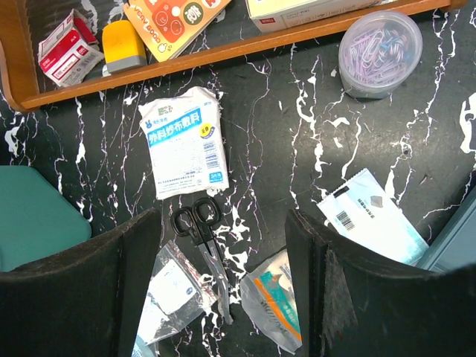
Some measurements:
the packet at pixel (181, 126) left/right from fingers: 5 cm to the left
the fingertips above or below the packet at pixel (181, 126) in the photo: below
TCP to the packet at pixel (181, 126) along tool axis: 17 cm
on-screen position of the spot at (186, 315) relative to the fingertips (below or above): below
